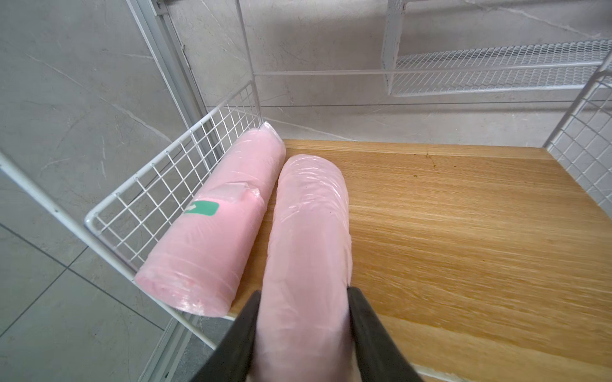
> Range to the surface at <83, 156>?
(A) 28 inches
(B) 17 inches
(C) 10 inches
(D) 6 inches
C
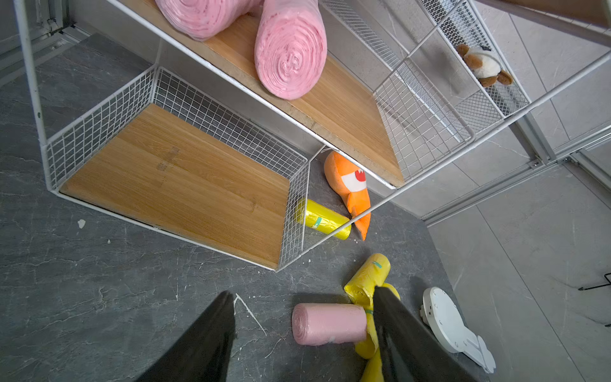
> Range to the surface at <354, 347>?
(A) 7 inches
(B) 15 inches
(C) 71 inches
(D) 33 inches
B
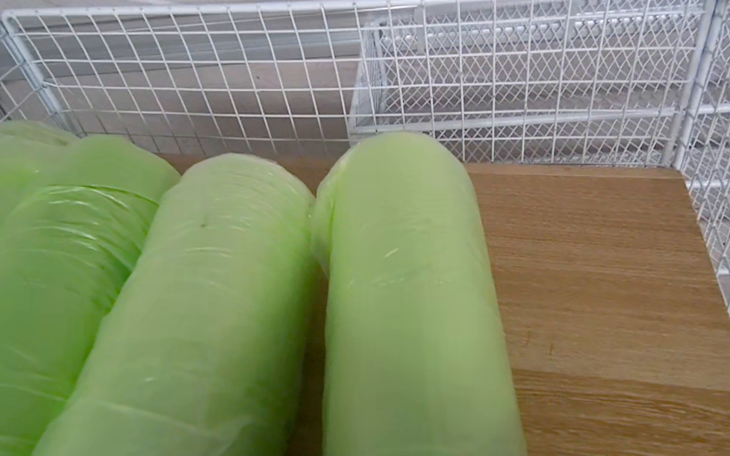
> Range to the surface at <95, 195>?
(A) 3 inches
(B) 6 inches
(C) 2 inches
B
